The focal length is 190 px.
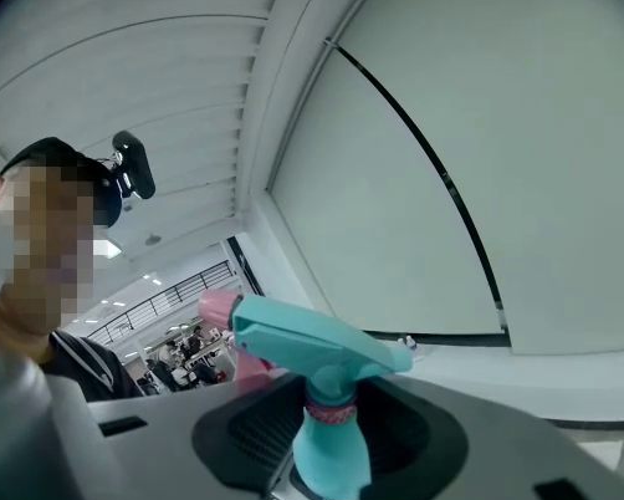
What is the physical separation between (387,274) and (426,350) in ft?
2.326

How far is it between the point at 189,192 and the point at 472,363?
3102 millimetres

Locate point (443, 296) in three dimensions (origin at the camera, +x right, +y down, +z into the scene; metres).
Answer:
(0.802, 0.268, 0.962)

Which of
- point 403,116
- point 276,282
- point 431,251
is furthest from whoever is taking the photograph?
point 276,282

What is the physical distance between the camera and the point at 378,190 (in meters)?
1.112

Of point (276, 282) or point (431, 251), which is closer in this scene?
point (431, 251)

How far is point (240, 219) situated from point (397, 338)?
293.5 centimetres

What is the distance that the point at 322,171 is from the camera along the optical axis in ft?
4.775

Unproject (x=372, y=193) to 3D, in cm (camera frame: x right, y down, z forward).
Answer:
(37.9, -37.0, 115.9)

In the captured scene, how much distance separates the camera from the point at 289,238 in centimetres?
232.2

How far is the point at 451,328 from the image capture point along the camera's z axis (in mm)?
959

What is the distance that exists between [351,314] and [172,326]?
8217mm

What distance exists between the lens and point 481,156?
22.90 inches

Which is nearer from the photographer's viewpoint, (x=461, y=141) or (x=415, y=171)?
(x=461, y=141)

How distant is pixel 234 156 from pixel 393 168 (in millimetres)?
1766

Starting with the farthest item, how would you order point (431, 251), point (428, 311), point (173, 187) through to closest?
point (173, 187), point (428, 311), point (431, 251)

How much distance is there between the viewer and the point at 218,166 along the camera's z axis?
6.494ft

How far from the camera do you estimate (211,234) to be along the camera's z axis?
3.019 meters

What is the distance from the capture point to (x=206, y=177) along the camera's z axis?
2.034 m

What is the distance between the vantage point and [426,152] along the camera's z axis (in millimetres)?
787

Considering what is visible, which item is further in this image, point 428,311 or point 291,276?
point 291,276

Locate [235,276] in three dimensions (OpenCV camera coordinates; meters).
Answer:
(-3.348, 1.106, 7.909)

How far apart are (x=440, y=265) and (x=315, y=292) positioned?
1556mm
